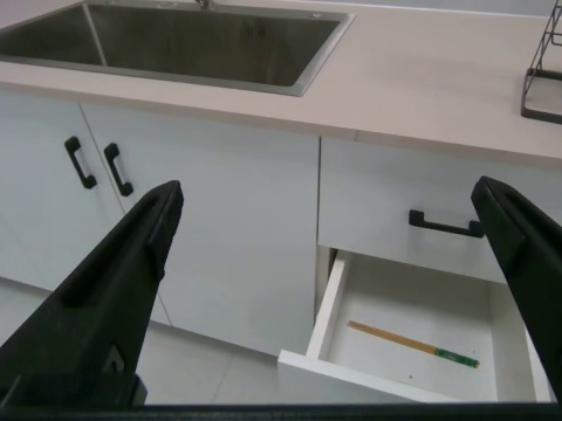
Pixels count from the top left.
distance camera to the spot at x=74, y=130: 66 centimetres.
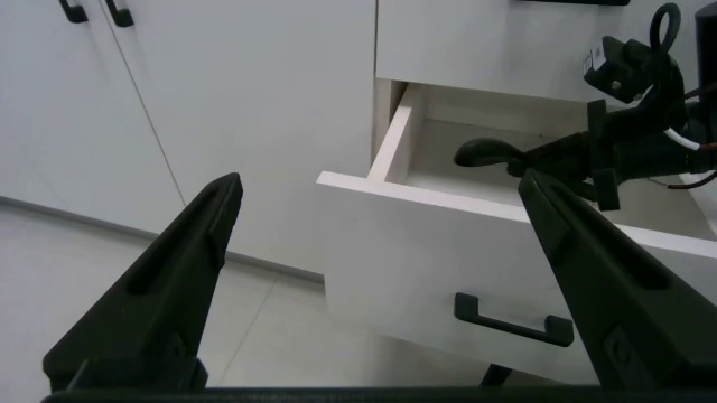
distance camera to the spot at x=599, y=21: 36 centimetres.
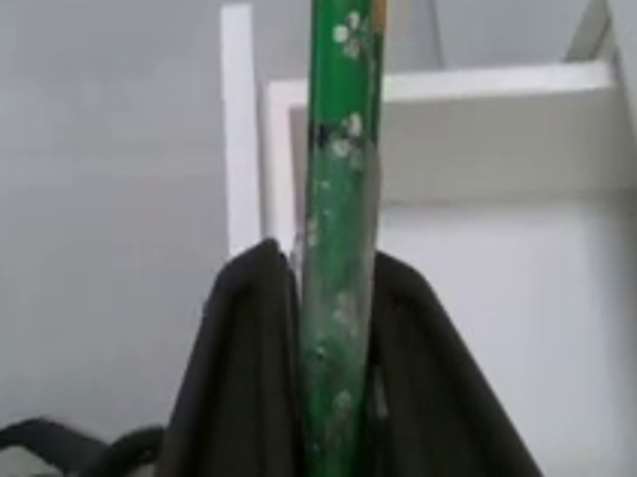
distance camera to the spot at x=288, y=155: 56 centimetres.
